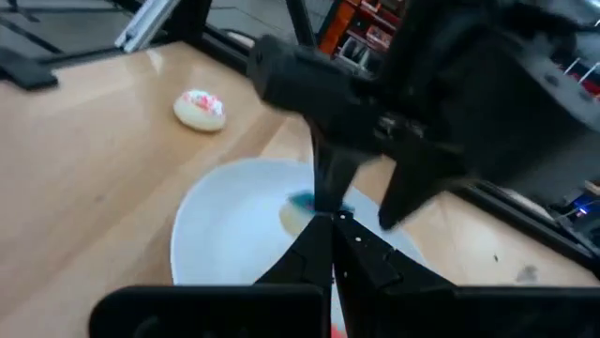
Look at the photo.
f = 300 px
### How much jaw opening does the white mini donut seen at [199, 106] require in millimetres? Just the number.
48

